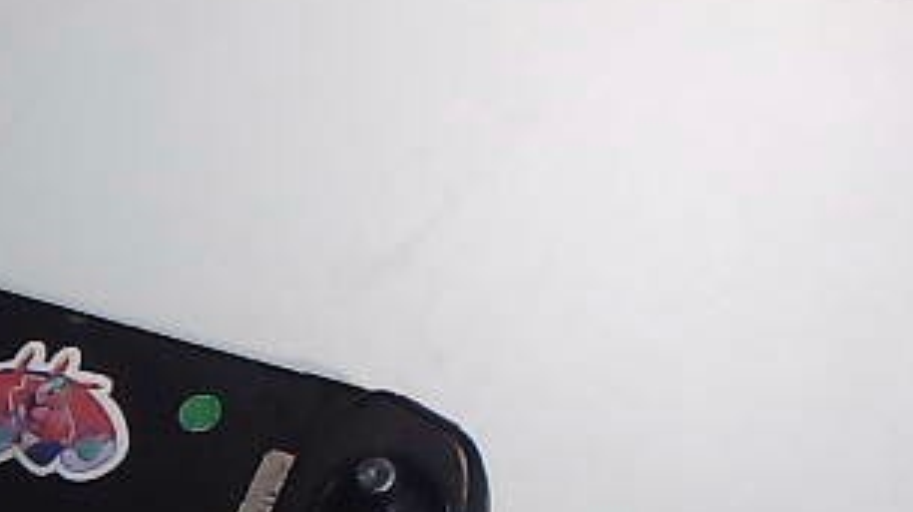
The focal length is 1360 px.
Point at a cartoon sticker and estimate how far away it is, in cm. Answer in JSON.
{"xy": [40, 411], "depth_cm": 32.0}
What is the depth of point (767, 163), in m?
0.373
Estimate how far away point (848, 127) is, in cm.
37.6
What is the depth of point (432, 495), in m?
0.285
